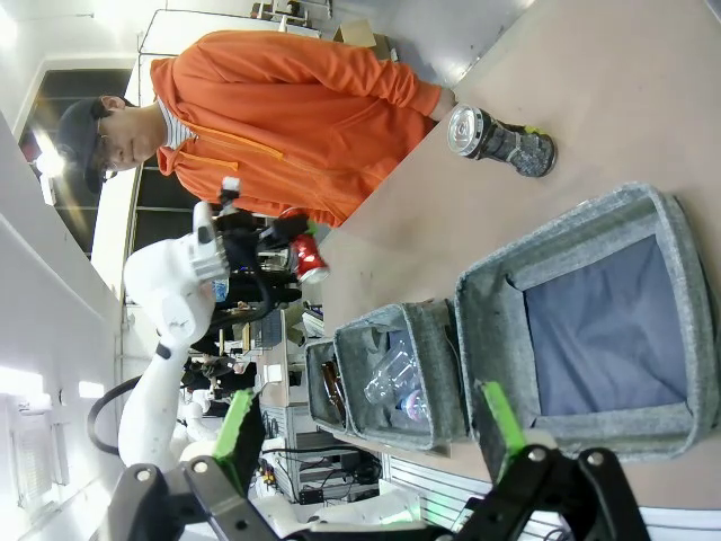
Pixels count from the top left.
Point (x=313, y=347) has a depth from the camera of 1082mm.
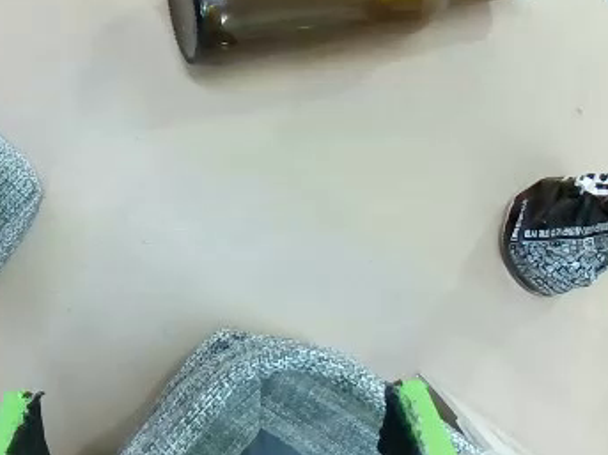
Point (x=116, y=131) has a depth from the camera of 262mm.
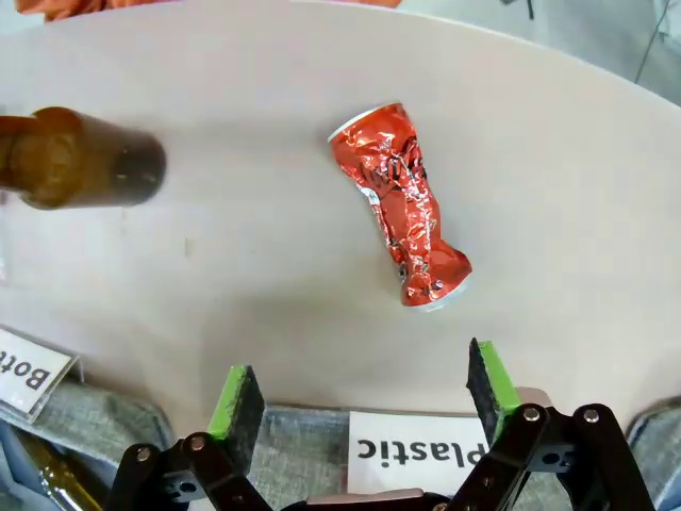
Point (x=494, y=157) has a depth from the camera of 252mm.
